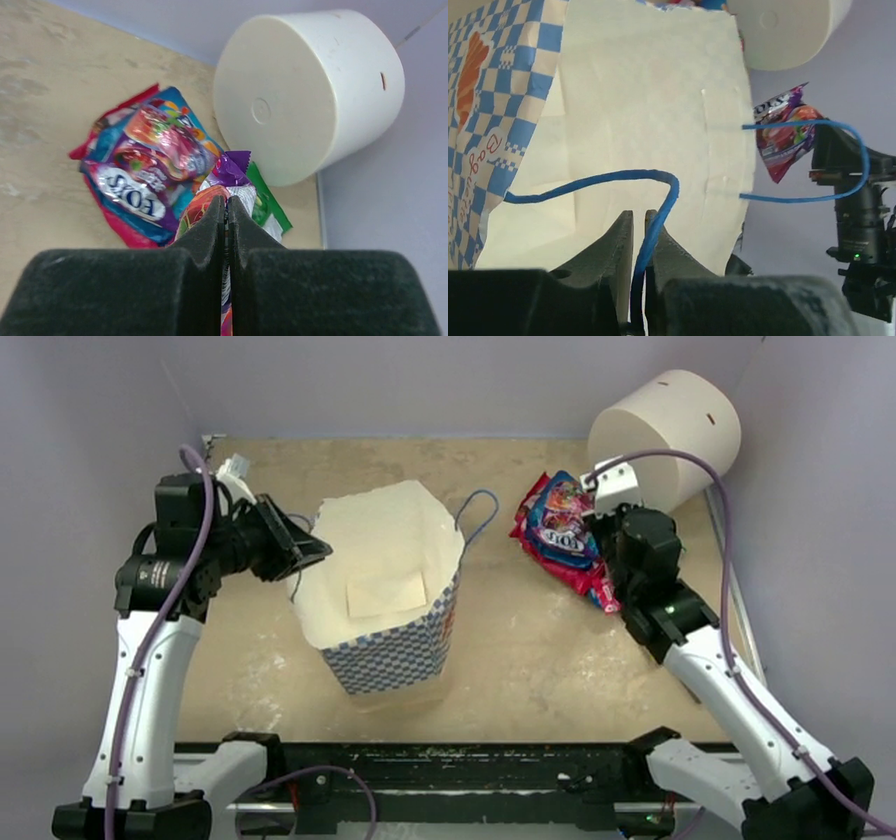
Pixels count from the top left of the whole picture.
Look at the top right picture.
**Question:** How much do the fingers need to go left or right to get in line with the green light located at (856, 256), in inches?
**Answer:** 11.0 in right

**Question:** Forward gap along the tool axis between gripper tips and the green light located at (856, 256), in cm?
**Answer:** ~9.3 cm

